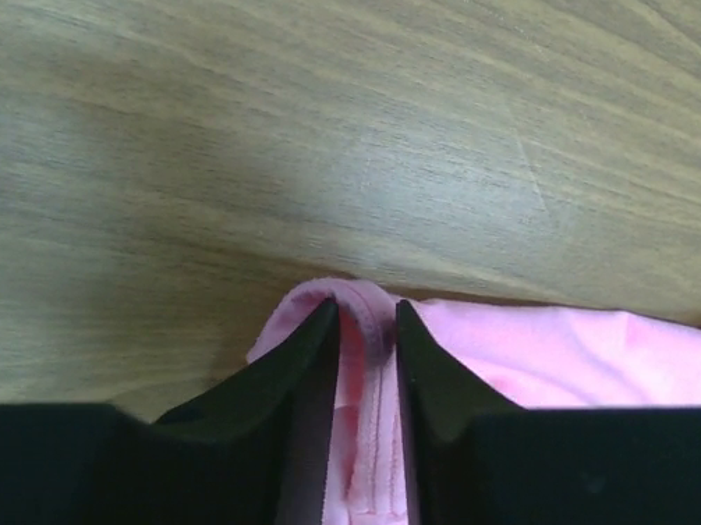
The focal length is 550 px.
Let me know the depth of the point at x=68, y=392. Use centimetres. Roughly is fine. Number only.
15
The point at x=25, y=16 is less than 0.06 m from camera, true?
nope
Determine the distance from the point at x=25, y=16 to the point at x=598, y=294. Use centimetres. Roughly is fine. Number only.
19
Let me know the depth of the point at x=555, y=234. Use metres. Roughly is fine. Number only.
0.19
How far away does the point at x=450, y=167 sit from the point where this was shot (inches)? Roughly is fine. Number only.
7
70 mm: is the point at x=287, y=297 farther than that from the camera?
yep
